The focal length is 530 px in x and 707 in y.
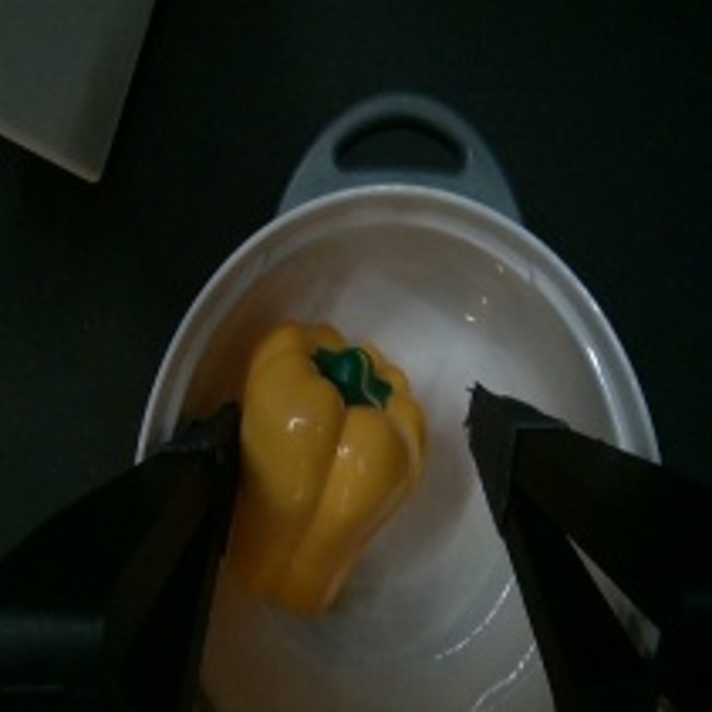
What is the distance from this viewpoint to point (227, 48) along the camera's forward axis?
0.165 m

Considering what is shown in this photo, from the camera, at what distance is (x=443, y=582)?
0.156m

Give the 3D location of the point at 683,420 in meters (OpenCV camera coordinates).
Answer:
(0.093, 0.014, 0.155)

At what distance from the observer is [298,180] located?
0.161 m

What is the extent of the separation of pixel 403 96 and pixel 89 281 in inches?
4.31

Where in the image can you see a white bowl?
[538, 352]

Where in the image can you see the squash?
(318, 470)

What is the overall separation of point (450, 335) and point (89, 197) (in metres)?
0.120

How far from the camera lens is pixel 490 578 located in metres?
0.154

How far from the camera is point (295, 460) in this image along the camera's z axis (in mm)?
115

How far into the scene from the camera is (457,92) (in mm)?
159

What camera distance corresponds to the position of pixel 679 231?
155 mm

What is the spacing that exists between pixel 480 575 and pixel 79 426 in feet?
0.431

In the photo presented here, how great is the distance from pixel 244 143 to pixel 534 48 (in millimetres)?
89

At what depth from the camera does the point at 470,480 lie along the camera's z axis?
0.156 m

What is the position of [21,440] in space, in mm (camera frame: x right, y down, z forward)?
(-112, 21, 171)
